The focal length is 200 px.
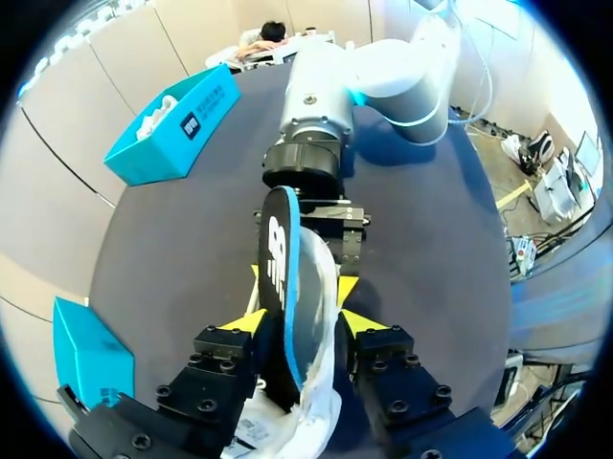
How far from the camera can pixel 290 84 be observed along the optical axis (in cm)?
22.0

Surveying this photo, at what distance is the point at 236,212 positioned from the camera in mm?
321

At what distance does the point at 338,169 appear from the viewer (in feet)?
0.56

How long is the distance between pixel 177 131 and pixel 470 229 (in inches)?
22.99

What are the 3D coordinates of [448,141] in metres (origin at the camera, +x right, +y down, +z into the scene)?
(0.308, -0.200, 0.319)

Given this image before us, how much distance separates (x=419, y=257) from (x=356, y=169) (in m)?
0.17

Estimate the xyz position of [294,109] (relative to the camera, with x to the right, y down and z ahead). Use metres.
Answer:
(-0.012, -0.147, 0.205)

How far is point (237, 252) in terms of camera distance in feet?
0.95

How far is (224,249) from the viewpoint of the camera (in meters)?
0.30

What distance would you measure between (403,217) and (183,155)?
453 mm

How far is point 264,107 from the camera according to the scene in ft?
1.50

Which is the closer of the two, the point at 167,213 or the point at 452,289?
the point at 452,289

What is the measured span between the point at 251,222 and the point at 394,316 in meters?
0.24

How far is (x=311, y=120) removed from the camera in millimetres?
202

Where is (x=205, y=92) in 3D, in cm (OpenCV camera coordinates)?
(-25.4, -36.3, 37.6)

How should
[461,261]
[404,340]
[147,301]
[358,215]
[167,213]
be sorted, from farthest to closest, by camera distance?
[167,213], [147,301], [461,261], [358,215], [404,340]

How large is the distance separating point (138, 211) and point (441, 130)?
0.66 m

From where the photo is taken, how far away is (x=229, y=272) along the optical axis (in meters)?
0.28

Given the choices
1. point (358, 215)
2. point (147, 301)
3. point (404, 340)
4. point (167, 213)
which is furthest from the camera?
point (167, 213)

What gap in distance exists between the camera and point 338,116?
0.661 ft

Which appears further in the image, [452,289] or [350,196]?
[350,196]

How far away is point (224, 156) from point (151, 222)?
0.22 meters
